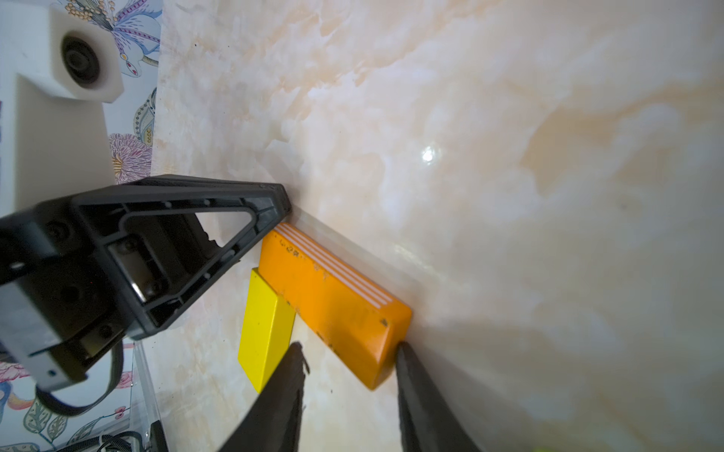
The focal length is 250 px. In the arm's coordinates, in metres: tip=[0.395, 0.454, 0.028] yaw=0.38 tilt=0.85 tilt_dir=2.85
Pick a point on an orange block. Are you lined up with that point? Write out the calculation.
Orange block: pixel (350, 311)
Spot straight below the gripper: (356, 363)
Error right in the picture ≈ -0.001 m
Error up in the picture ≈ 0.018 m
Picture right, in the arm's axes = (cos(yaw), sin(yaw)) = (cos(0.38), sin(0.38)) = (0.929, 0.371)
Picture up, in the arm's axes = (-sin(yaw), cos(yaw)) = (-0.371, 0.929)
Move = error right · picture right + error up · picture up = -0.001 · (0.929, 0.371) + 0.018 · (-0.371, 0.929) = (-0.008, 0.016) m
Goal = tip + move = (0.395, 0.454) + (-0.008, 0.016) = (0.387, 0.470) m
Distance to move = √((-0.008)² + 0.016²) = 0.018 m
Lined up (within 0.02 m)? 0.018 < 0.02, so yes
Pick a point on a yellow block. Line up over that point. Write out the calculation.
Yellow block: pixel (270, 313)
Spot straight below the gripper: (356, 363)
Error right in the picture ≈ -0.059 m
Error up in the picture ≈ 0.005 m
Picture right, in the arm's axes = (cos(yaw), sin(yaw)) = (cos(0.38), sin(0.38)) = (0.929, 0.371)
Picture up, in the arm's axes = (-sin(yaw), cos(yaw)) = (-0.371, 0.929)
Move = error right · picture right + error up · picture up = -0.059 · (0.929, 0.371) + 0.005 · (-0.371, 0.929) = (-0.057, -0.017) m
Goal = tip + move = (0.395, 0.454) + (-0.057, -0.017) = (0.338, 0.437) m
Distance to move = √((-0.057)² + (-0.017)²) = 0.059 m
Lined up before the move (within 0.02 m)? 0.059 ≥ 0.02, so no
